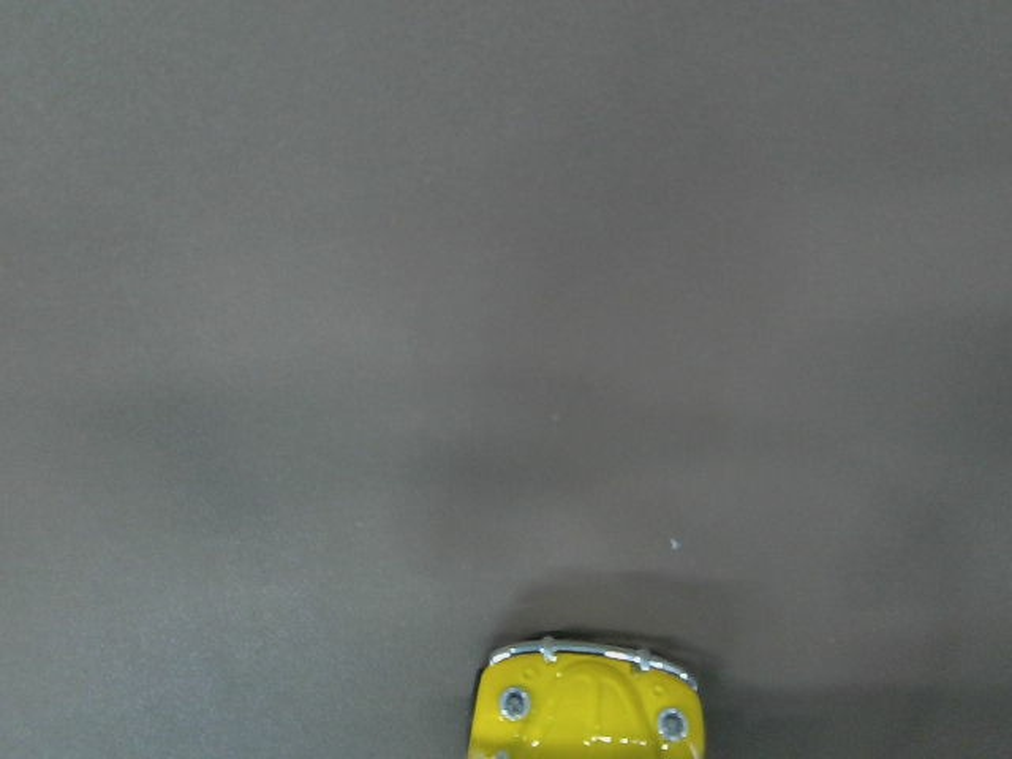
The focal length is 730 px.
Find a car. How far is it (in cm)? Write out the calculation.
Position in the image: (554, 699)
Opposite edges: (475, 698), (699, 698)
Size in pixels = 699 - 475 = 224 px
Actual size ≈ 4.5 cm
Distance = focal length * actual size / size in pixels = 730 * 4.5 / 224 = 14.7 cm
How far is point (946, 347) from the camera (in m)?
0.129
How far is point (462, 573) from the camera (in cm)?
15.3
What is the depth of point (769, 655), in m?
0.157
